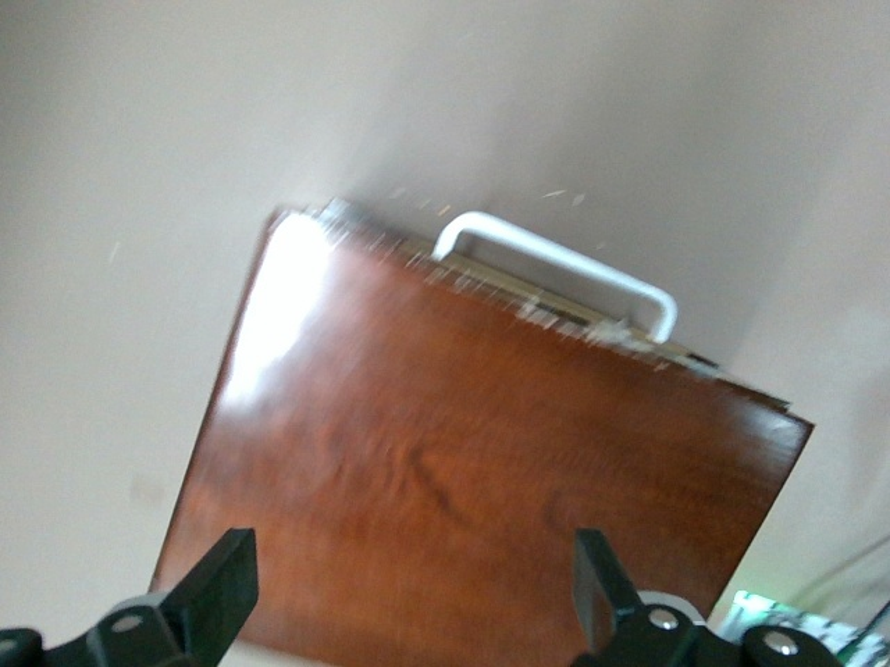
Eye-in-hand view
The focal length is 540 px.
Question: What is the fingertip distance to the white handle near (477,223)?
1) 36 centimeters
2) 18 centimeters
Answer: 1)

